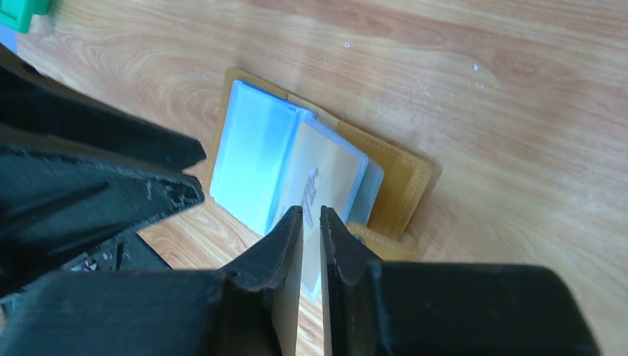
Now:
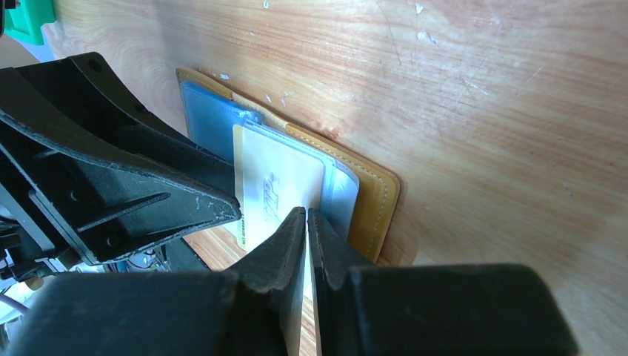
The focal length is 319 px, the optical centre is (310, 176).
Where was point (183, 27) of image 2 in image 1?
[244, 47]
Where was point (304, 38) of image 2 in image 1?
[377, 73]
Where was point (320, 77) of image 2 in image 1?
[384, 101]
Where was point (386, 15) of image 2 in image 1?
[450, 68]
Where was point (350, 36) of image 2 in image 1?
[419, 77]
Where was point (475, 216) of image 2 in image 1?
[496, 204]
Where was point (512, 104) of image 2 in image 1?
[529, 130]
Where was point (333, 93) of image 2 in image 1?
[394, 114]
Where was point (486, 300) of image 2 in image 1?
on the gripper
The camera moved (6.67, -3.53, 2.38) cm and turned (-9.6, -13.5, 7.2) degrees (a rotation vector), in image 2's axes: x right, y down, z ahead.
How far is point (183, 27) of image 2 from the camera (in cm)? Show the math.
Match in image 1: (244, 47)
Lens distortion: small
With the camera's turn undone = (244, 47) rotated by (9.6, 13.5, -7.2) degrees = (298, -10)
Disparity in x = 298 − 183 = 115 px
Pixels from centre = 298 − 310 = -12 px
Depth = (focal length × move right − pixels from centre × move ahead) / disparity = (319 × 6.67 − (-12) × 2.38) / 115 = (2127.73 − (-28.56)) / 115 = 2156.29 / 115 = 18.8 cm
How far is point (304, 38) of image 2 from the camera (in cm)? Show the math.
Match in image 1: (377, 73)
Lens distortion: small
With the camera's turn undone = (377, 73) rotated by (9.6, 13.5, -7.2) degrees = (450, -16)
Disparity in x = 450 − 304 = 146 px
Pixels from centre = 450 − 310 = 140 px
Depth = (focal length × move right − pixels from centre × move ahead) / disparity = (319 × 6.67 − 140 × 2.38) / 146 = (2127.73 − 333.2) / 146 = 1794.53 / 146 = 12.3 cm
